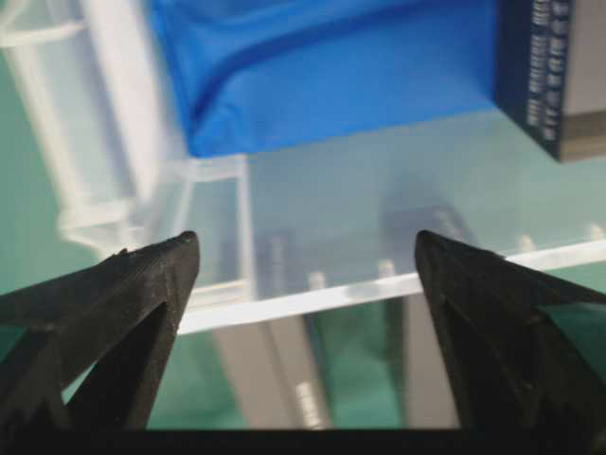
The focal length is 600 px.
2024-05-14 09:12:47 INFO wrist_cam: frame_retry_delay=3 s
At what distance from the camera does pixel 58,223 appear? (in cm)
About 40.9 centimeters.
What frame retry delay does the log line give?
3 s
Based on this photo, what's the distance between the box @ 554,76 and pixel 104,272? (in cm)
About 23.1 centimeters.
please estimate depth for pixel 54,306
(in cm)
About 10.5 centimeters.
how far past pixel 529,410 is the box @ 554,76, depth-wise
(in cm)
About 17.4 centimeters.
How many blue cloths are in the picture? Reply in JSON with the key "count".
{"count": 1}
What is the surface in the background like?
A plain green surface
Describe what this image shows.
A blurry view between two dark gripper fingers shows a clear plastic rack or shelf with a blue cloth on it and a dark box with pale lettering at the upper right, above a green surface.
